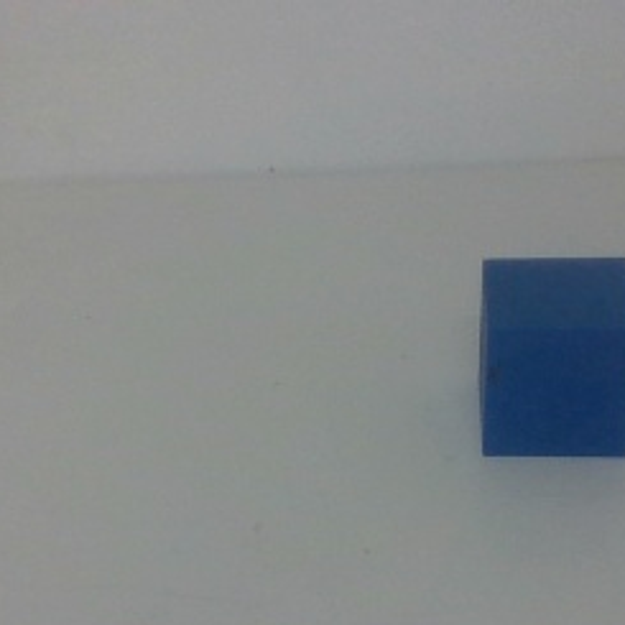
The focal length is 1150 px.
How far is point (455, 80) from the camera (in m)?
0.574
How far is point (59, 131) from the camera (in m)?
0.591
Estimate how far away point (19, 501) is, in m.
0.372
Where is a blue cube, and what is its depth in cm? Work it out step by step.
Pixel: (562, 315)
Opposite edges: (563, 258), (563, 455)
Size in the image = 455 − 258 = 197 px
True size ≈ 6.6 cm
Distance from the camera = focal length × true size ÷ size in the image = 1150 × 6.6 ÷ 197 = 38.5 cm
